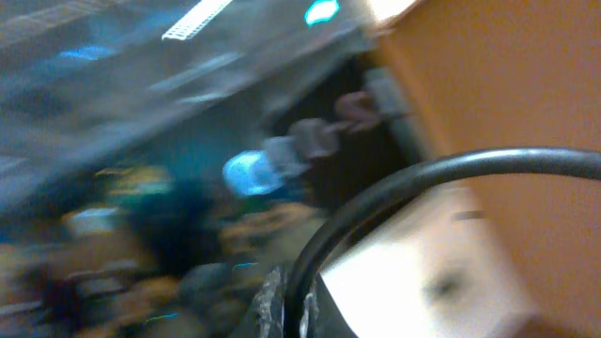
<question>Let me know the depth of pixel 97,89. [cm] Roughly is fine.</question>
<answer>Depth: 215 centimetres.</answer>
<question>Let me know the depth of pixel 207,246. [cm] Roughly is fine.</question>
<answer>Depth: 210 centimetres.</answer>
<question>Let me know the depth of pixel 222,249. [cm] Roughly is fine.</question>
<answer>Depth: 211 centimetres.</answer>
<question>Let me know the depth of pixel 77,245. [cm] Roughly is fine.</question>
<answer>Depth: 196 centimetres.</answer>
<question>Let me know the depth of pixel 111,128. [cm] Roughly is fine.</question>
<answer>Depth: 213 centimetres.</answer>
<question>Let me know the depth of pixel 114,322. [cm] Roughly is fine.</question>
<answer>Depth: 192 centimetres.</answer>
